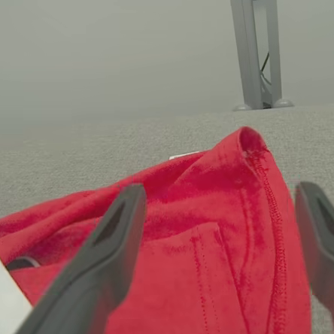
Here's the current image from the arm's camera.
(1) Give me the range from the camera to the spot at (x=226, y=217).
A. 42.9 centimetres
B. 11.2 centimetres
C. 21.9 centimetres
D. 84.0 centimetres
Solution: C. 21.9 centimetres
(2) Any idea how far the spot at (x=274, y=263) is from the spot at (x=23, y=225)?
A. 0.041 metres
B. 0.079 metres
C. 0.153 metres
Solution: C. 0.153 metres
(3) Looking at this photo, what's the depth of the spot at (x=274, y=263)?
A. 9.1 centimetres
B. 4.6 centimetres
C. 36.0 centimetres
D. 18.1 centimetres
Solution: D. 18.1 centimetres
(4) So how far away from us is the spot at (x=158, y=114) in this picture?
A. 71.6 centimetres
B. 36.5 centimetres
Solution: A. 71.6 centimetres
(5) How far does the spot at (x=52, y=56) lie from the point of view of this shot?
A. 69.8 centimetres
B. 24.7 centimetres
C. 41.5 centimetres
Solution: A. 69.8 centimetres
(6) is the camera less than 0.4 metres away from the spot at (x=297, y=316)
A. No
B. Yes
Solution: B. Yes
